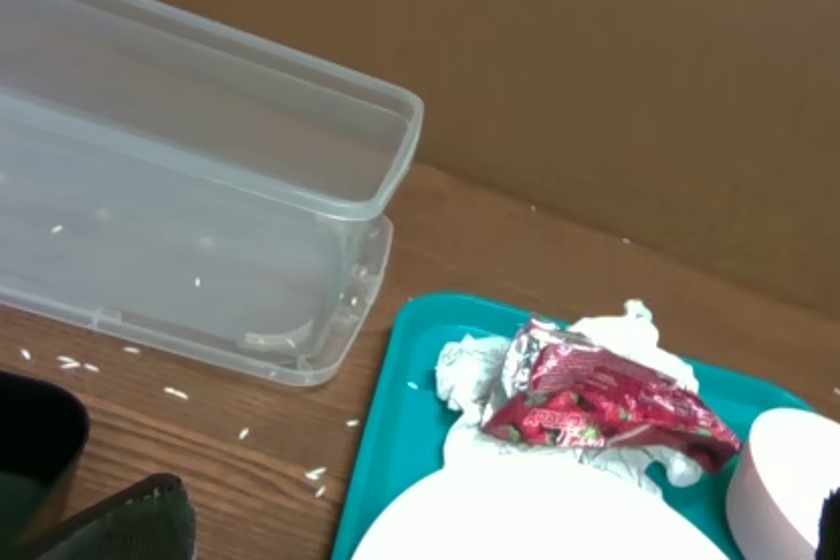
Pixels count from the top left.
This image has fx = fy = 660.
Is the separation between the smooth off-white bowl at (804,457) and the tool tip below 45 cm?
yes

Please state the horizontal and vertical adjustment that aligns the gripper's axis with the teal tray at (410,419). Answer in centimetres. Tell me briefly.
It's 5.0 cm to the left and 13.7 cm down.

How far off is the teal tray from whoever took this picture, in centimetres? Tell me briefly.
Estimated at 33.1 cm.

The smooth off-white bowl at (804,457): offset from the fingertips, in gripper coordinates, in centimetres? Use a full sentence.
Move the gripper 15.1 cm to the right, 15.7 cm down and 19.0 cm forward.

